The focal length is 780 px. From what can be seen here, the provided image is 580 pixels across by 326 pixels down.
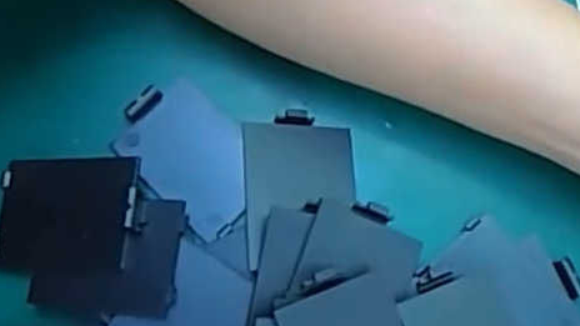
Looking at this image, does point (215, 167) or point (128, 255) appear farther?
point (215, 167)

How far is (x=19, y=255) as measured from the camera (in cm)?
31.1

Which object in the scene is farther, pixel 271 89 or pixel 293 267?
pixel 271 89

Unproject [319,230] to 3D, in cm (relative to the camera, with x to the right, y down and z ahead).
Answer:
(1.1, 2.6, 29.2)

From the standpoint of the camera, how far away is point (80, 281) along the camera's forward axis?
298 millimetres

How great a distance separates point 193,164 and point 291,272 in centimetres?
7.4

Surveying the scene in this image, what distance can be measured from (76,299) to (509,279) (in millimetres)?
171

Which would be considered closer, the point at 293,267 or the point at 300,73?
the point at 293,267

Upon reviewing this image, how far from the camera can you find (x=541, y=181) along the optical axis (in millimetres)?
314

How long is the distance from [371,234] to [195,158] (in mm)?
85

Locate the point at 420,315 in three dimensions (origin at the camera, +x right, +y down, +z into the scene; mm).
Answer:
(52, 60, 303)

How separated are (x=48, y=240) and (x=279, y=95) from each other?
11.1 centimetres

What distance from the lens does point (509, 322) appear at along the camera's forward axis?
0.998 feet

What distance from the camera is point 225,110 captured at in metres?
0.33

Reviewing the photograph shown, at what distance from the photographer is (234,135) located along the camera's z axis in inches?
13.09

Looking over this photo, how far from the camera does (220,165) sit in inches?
13.05

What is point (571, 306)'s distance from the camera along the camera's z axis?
305mm

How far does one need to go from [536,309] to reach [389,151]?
8.7 cm

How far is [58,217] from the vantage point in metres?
0.31

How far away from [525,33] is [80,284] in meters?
0.19

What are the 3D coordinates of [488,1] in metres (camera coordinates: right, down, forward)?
(0.069, -0.056, 0.270)
